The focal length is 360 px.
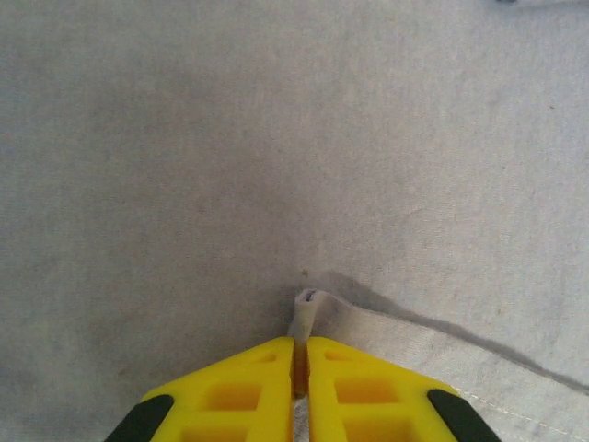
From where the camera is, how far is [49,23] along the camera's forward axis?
0.081 m

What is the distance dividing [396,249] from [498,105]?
54 millimetres

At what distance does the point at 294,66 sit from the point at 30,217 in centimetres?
7.4

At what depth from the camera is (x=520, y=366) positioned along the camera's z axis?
4.66 inches

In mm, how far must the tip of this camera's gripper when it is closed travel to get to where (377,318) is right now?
25

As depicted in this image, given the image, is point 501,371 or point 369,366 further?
point 501,371

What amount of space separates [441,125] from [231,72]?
61mm

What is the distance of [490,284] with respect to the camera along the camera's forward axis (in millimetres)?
113

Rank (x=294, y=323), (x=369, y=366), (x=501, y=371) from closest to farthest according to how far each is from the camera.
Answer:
(x=369, y=366) → (x=294, y=323) → (x=501, y=371)

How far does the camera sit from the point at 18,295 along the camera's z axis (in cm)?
8.4

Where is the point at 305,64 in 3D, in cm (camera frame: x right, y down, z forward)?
(0.3, -4.1, 9.5)

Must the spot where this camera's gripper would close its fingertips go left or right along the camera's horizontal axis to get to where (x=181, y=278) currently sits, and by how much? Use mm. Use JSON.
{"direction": "left", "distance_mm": 30}

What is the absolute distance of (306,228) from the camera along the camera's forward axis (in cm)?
9.8

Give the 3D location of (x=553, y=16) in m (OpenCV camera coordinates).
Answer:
(0.080, -0.063, 0.111)

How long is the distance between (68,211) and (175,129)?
0.032 metres

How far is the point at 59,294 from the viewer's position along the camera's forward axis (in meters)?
0.086

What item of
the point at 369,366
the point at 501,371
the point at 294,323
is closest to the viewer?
the point at 369,366

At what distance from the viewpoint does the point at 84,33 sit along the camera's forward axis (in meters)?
0.083

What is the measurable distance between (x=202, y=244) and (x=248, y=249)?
12 mm

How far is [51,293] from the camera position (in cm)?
8.5

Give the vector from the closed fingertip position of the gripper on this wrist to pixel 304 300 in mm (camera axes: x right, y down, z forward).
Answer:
(1, -14, 1)

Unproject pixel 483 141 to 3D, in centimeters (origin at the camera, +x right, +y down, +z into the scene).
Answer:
(5.7, -2.4, 10.9)

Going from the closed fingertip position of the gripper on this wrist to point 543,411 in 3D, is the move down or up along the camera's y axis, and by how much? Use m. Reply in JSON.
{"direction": "down", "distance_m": 0.030}

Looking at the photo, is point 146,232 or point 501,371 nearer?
point 146,232

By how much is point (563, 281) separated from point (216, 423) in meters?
0.120

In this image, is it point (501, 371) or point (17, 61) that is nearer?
point (17, 61)

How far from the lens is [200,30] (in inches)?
3.48
